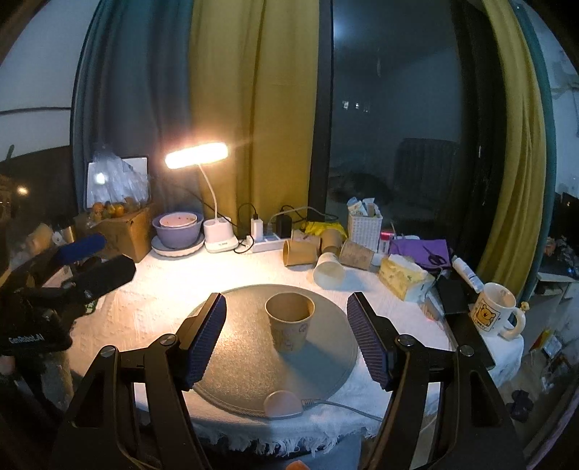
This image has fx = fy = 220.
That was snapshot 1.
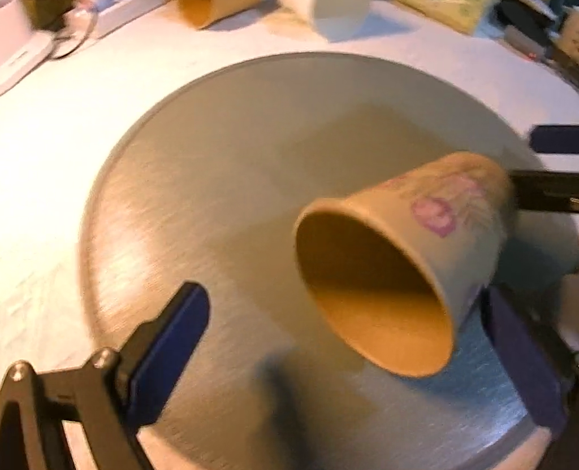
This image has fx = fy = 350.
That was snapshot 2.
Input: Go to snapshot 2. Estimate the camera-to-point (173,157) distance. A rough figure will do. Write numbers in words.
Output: Twenty centimetres.
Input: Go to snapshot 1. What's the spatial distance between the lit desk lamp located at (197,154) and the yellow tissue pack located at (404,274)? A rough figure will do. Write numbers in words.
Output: Fifty-five centimetres.
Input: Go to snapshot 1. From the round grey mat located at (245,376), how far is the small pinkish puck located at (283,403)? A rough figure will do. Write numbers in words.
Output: Seven centimetres.
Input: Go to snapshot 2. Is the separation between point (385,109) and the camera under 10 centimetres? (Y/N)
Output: N.
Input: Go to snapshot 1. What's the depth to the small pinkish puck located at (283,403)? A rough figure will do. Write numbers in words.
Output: Twenty-three centimetres.
